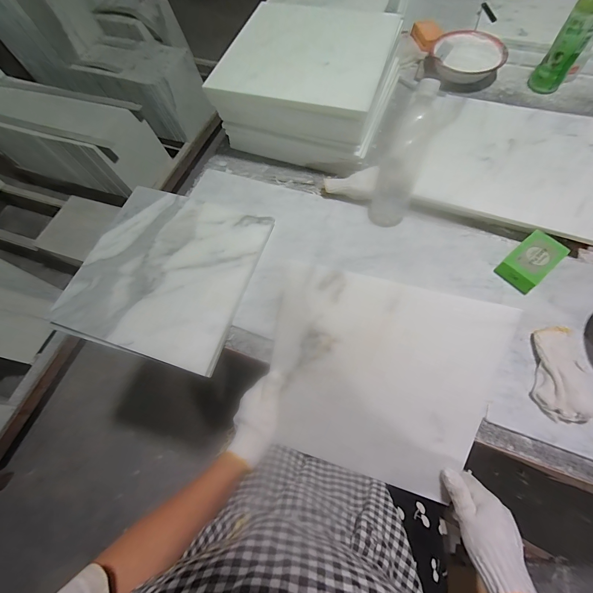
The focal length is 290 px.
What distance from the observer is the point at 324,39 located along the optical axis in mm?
540

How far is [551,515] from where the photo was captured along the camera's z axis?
2.911ft

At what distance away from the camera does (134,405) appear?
1.172 meters

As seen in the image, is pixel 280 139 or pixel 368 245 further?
pixel 280 139

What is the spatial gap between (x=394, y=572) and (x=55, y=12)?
2123mm

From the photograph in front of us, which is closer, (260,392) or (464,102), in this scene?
(260,392)

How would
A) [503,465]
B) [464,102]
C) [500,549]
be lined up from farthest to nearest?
[503,465] → [464,102] → [500,549]

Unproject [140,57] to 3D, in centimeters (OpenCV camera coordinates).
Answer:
(-70.7, -108.0, 132.3)

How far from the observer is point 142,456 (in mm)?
1117

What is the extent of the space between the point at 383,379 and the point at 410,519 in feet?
0.649

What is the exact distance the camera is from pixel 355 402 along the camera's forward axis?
45.0cm

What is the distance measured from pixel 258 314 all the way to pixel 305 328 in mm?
98

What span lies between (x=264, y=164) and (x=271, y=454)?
570 mm

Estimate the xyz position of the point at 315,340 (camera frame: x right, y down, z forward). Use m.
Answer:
(0.029, 0.066, 0.433)

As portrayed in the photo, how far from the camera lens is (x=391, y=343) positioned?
1.373 feet

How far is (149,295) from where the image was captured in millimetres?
495

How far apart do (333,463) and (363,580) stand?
270 millimetres

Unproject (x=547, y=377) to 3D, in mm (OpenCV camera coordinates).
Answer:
(348, 113, 406)

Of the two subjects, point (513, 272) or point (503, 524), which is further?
point (513, 272)

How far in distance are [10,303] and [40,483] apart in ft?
2.265

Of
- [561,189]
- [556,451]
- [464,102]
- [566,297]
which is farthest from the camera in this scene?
[464,102]

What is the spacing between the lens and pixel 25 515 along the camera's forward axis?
1.055m

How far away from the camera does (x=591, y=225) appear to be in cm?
48.3
